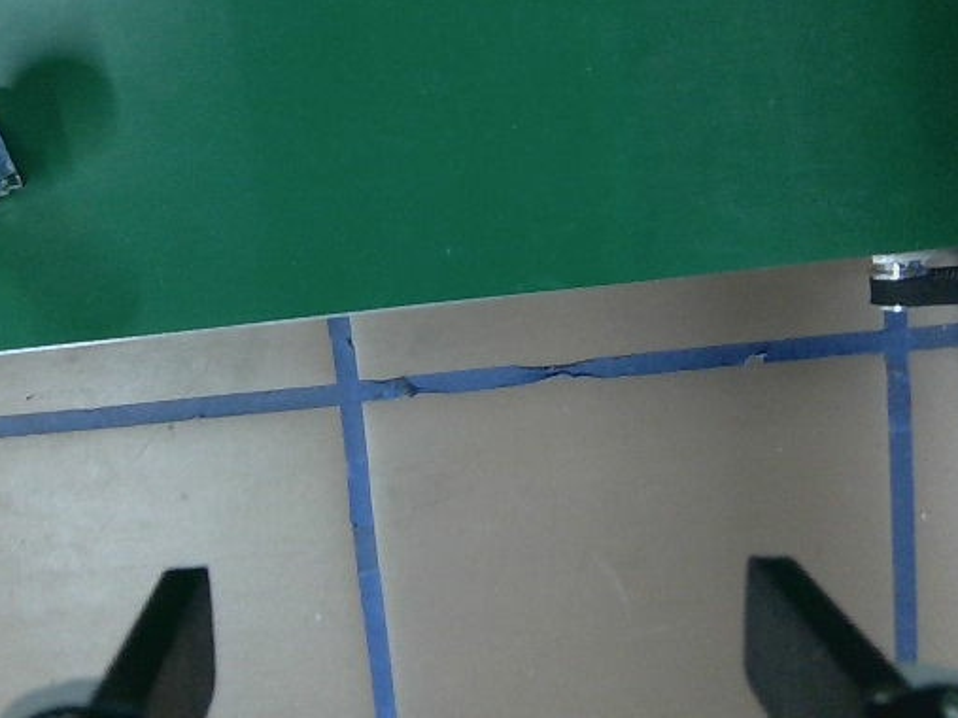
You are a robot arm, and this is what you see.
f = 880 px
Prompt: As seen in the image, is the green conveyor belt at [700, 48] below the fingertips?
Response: no

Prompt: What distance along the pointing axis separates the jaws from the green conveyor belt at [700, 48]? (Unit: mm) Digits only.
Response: 149

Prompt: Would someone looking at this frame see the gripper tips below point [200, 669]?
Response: no

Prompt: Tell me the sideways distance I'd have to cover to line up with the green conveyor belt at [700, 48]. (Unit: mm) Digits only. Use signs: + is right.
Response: 86

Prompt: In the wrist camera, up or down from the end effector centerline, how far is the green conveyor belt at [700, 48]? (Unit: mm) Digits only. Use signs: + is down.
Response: -115

